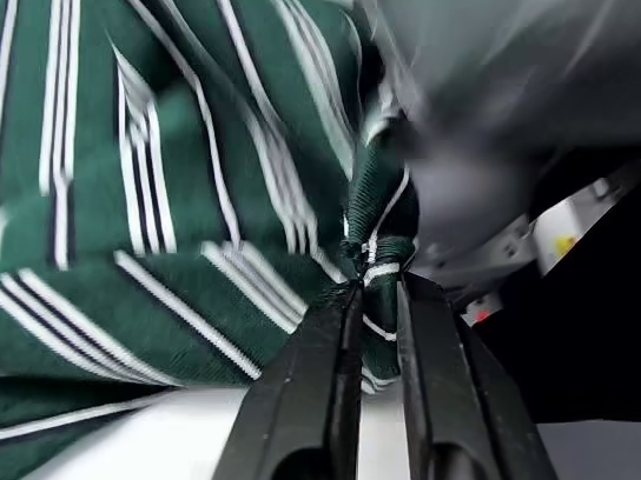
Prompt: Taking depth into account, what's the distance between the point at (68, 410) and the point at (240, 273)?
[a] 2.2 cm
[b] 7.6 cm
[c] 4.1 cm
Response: [b] 7.6 cm

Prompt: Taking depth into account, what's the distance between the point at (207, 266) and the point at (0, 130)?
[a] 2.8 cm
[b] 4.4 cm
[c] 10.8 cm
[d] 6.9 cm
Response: [c] 10.8 cm

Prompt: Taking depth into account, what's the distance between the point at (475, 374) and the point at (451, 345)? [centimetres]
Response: 0.7 cm

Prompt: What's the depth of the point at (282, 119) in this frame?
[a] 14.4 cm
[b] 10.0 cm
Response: [a] 14.4 cm

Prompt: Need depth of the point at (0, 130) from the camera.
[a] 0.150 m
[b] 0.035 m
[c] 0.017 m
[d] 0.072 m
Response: [a] 0.150 m

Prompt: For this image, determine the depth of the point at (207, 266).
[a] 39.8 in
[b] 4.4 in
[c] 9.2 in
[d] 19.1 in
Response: [b] 4.4 in

